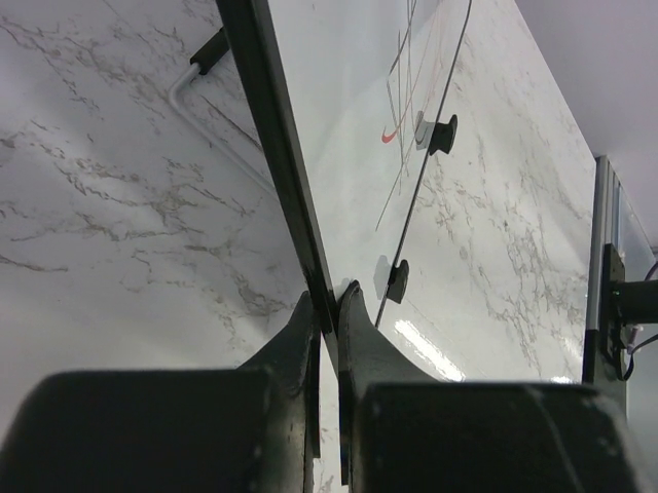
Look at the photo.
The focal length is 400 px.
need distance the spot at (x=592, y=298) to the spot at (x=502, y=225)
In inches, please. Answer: 10.4
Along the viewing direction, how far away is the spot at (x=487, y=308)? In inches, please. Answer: 14.6
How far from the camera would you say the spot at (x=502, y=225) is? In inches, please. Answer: 16.5
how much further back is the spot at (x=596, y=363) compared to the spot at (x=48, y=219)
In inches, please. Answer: 14.5
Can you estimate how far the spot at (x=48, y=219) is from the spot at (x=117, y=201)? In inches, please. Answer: 1.1
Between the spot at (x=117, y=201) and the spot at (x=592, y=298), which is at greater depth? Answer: spot at (x=592, y=298)
